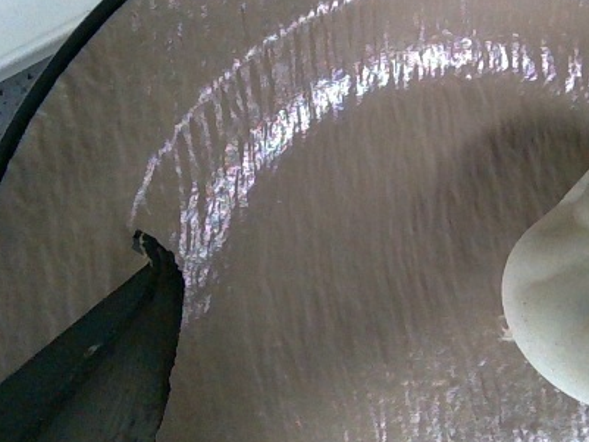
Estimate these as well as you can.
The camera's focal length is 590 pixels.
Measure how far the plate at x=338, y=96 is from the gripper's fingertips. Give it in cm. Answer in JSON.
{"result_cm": 5.7}
